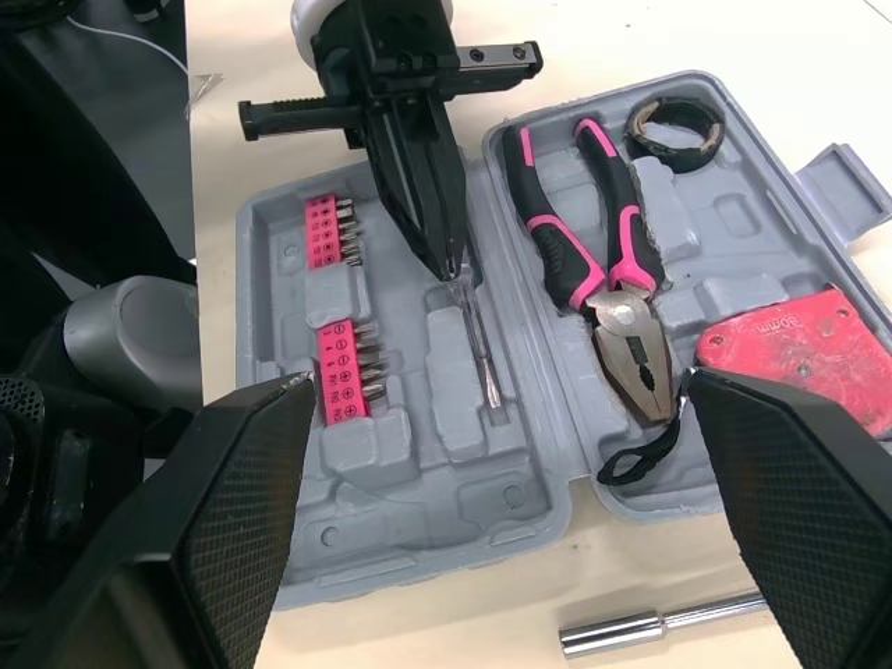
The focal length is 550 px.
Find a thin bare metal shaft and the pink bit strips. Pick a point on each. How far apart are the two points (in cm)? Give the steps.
Thin bare metal shaft: pixel (477, 342), depth ≈ 22.2 cm
Pink bit strips: pixel (346, 368), depth ≈ 22.3 cm
Offset in the image plane ≈ 5.4 cm
Depth offset = 22.3 - 22.2 = 0.1 cm
Distance = sqrt(offset in the image plane^2 + depth offset^2) = sqrt(5.4^2 + 0.1^2) = 5.4 cm
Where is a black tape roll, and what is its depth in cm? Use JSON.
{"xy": [672, 128], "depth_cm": 26.4}
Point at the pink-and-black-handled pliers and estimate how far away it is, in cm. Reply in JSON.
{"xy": [559, 261], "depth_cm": 22.2}
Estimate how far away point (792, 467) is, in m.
0.07
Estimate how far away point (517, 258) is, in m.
0.23
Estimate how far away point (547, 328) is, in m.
0.21
